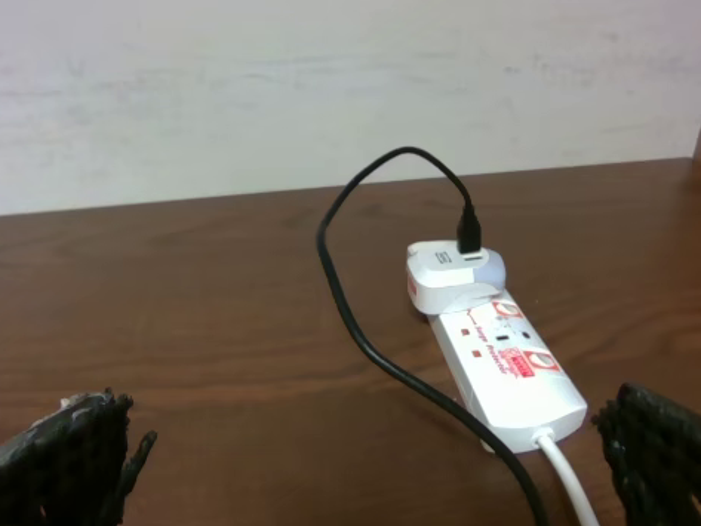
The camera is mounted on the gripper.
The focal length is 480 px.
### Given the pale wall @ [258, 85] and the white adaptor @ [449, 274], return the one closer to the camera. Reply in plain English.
Between the white adaptor @ [449, 274] and the pale wall @ [258, 85], the nearer to the camera turns out to be the white adaptor.

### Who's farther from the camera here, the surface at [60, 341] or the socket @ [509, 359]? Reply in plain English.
Of the surface at [60, 341] and the socket @ [509, 359], the one sitting further away is the surface at [60, 341].

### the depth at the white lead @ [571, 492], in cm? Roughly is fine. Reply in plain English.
The white lead @ [571, 492] lies at roughly 24cm from the camera.

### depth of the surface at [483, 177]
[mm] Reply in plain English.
The depth of the surface at [483, 177] is 633mm.

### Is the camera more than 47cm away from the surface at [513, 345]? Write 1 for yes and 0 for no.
0

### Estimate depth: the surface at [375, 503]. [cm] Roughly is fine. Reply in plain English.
The camera sees the surface at [375, 503] at a depth of 25cm.

